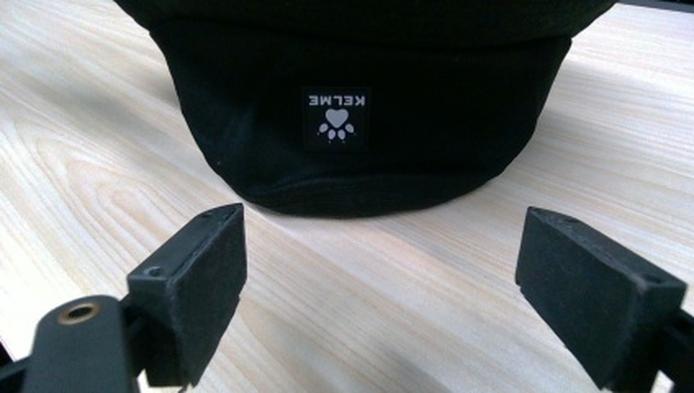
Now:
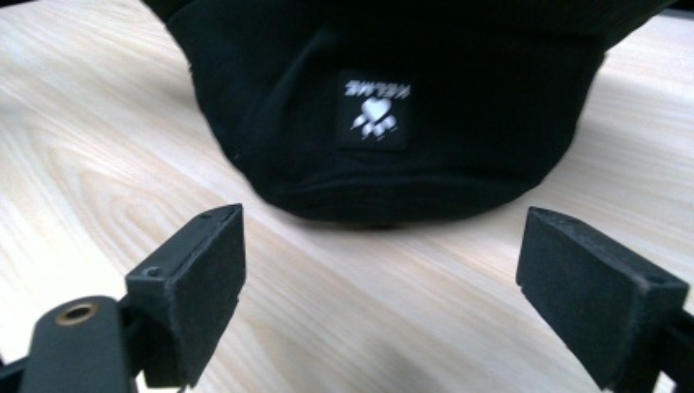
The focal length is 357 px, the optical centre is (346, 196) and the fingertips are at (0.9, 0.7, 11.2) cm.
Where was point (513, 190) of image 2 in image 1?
[477, 180]
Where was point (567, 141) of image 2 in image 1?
[527, 136]
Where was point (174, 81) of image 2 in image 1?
[157, 72]
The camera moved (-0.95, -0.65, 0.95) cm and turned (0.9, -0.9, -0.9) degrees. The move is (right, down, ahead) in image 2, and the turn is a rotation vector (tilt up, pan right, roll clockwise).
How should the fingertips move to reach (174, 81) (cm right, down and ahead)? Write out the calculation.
Same point in image 1: (157, 72)
Lens distortion: small
Without the rotation = (157, 72) rotated by (-0.9, 0.9, 0.9) degrees = (167, 76)
Parallax in x = 167 − 174 = -7 px, too small to triangulate
Depth by eye ≈ 30.1 cm
Right of the camera = (x − centre x) × depth ÷ focal length = (174 − 346) × 30.1 ÷ 357 = -14.5 cm
Down from the camera = (y − centre y) × depth ÷ focal length = (81 − 196) × 30.1 ÷ 357 = -9.7 cm
From the fingertips = (right, down, depth) − fingertips = (-14.5, -9.7, 30.1) − (0.9, 0.7, 11.2) = (-15.4, -10.4, 18.9) cm
Is that point where the fingertips would close? no
